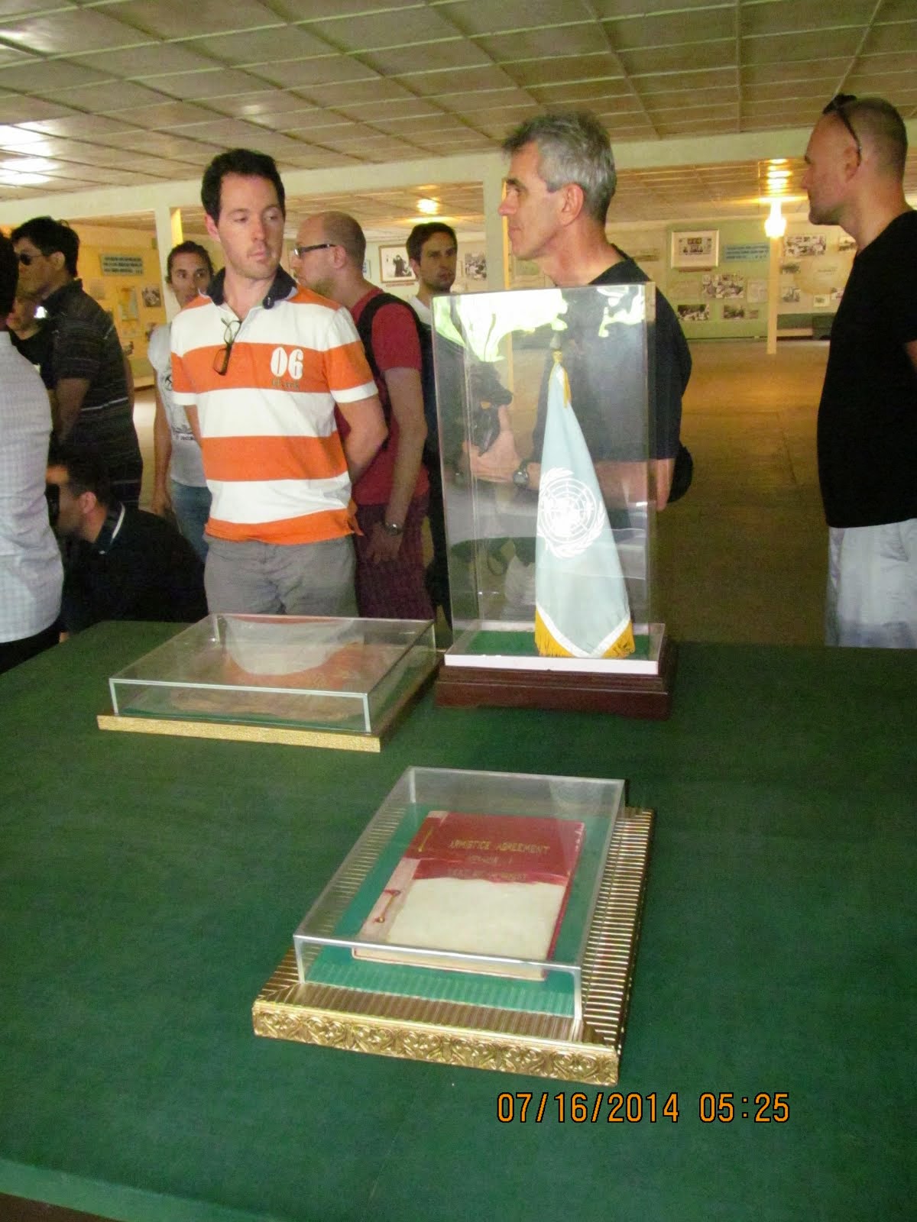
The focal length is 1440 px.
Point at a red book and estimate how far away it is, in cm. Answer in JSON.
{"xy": [476, 891], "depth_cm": 160.7}
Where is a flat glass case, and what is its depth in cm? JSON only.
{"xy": [477, 929], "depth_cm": 155.4}
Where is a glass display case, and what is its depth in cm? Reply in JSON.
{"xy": [550, 493], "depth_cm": 207.4}
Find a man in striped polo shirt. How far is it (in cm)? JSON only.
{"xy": [270, 409], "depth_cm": 262.1}
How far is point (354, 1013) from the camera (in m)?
1.50
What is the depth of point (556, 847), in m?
1.68
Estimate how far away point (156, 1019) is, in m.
1.55
